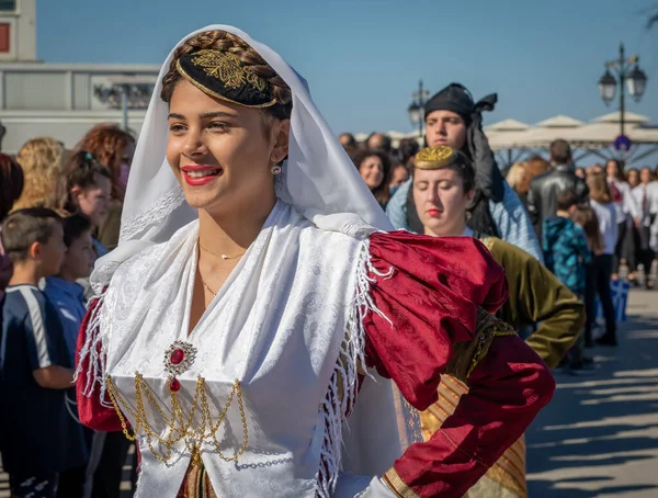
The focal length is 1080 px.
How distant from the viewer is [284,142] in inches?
104

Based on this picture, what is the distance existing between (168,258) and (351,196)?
0.49m

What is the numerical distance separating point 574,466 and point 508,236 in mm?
2382

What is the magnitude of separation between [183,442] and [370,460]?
466 millimetres

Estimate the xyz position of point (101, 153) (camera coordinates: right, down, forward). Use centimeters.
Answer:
(-134, -57, 637)

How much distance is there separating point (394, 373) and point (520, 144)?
2054 cm

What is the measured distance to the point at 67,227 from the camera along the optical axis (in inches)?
199

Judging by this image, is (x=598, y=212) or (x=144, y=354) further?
(x=598, y=212)

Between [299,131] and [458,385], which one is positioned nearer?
[299,131]

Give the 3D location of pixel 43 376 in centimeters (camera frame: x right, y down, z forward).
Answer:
(-117, 52, 442)

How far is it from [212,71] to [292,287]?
0.53 m

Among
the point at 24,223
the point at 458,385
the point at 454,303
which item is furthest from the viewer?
the point at 24,223

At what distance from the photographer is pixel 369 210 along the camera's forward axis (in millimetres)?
2631

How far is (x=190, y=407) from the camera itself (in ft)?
8.02

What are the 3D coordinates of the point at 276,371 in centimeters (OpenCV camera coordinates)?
(-11, 27, 236)

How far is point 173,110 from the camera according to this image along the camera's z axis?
2.56 metres

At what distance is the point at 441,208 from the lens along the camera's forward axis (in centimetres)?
440

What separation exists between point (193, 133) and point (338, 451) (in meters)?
0.81

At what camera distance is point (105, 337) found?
104 inches

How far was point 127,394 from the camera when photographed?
251 centimetres

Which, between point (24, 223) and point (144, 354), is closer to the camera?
point (144, 354)

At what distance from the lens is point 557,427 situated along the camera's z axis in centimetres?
816

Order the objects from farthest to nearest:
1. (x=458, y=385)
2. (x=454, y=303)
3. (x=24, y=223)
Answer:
(x=24, y=223)
(x=458, y=385)
(x=454, y=303)
